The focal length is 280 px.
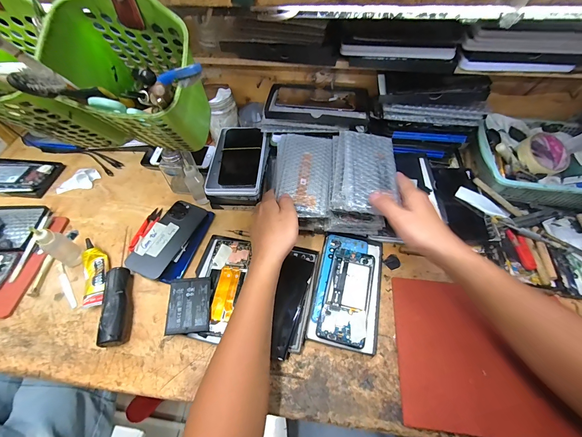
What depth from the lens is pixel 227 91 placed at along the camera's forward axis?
1.876ft

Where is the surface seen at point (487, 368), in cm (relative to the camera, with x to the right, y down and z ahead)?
(26.8, 20.4, 37.9)

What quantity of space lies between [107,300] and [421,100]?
2.013 ft

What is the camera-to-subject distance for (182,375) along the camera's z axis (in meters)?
0.396

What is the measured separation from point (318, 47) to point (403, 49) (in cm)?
13.7

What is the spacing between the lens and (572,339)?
29.1 cm

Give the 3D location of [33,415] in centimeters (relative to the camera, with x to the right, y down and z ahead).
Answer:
(-43.4, 33.2, 47.0)

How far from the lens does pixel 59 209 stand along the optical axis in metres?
0.569

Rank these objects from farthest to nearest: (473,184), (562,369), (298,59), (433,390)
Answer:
(473,184) > (298,59) > (433,390) > (562,369)

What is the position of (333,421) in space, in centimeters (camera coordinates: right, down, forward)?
(5.6, 26.3, 36.0)

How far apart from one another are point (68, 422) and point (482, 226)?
816mm

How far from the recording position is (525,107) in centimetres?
54.1

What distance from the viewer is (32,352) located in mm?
418

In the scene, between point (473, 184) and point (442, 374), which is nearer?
point (442, 374)

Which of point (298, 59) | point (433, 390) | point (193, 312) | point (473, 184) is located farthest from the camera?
point (473, 184)

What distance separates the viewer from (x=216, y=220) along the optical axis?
549mm

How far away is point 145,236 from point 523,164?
2.367 feet

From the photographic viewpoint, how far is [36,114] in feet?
0.748

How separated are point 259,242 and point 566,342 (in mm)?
363

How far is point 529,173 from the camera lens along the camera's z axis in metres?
0.517

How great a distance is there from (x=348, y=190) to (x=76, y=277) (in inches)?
19.43

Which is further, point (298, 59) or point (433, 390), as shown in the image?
point (298, 59)

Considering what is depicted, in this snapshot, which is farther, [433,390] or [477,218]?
[477,218]
